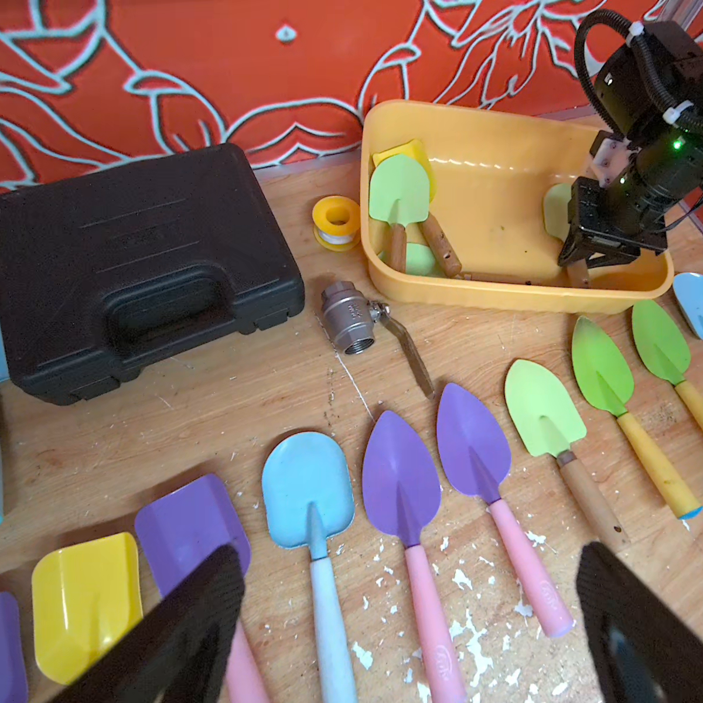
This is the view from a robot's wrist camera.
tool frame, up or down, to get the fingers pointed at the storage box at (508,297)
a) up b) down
b) down
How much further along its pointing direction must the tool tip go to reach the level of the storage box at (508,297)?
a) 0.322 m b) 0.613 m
a) 0.322 m
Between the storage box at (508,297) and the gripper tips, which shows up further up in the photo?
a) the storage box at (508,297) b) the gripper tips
a) the storage box at (508,297)
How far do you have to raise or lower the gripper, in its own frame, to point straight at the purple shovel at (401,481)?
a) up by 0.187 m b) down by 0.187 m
b) down by 0.187 m
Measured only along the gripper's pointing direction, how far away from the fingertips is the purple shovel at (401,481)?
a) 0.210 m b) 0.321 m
a) 0.210 m
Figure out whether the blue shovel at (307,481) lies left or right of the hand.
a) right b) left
b) left
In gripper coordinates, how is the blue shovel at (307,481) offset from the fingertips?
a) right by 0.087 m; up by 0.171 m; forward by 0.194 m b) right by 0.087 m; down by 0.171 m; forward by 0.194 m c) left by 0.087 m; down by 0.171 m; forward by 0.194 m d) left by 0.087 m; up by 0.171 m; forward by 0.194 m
c) left by 0.087 m; down by 0.171 m; forward by 0.194 m
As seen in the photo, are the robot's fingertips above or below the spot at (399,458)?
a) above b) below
b) below
